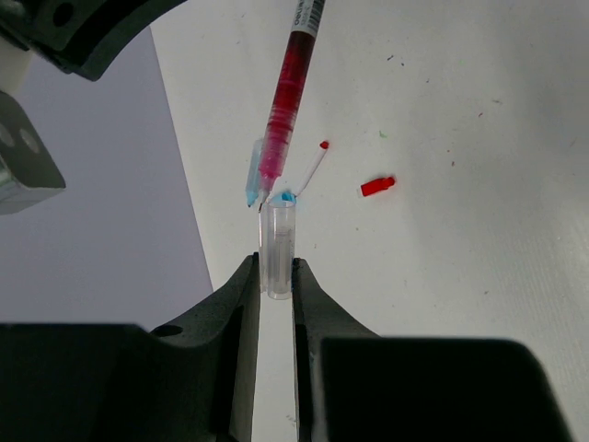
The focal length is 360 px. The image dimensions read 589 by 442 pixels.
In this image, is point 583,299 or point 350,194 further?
point 350,194

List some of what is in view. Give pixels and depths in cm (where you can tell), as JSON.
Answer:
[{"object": "red cap", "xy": [377, 186], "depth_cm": 34.8}, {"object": "stubby clear pen cap", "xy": [277, 244]}, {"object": "light blue cap", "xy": [254, 177]}]

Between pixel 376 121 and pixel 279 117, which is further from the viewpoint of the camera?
pixel 376 121

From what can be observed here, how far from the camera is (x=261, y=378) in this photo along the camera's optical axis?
0.609 meters

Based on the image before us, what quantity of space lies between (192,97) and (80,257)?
342 mm

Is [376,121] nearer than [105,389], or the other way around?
[105,389]

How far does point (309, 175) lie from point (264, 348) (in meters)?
0.308

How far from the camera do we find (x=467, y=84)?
277 millimetres

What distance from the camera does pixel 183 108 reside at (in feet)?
2.306

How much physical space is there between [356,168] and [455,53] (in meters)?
0.138

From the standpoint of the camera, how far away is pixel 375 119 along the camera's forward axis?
1.152ft

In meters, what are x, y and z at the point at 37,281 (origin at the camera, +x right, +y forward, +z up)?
(-0.398, 0.554, -0.090)

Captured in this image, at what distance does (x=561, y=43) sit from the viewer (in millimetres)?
228

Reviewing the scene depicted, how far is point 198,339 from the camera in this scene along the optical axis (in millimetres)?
69

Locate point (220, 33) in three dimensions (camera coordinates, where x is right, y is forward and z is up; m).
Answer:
(-0.113, 0.554, 0.294)

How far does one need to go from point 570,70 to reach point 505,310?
17.4cm

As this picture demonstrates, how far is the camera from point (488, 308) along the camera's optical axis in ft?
0.951

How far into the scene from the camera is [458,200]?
0.297 meters
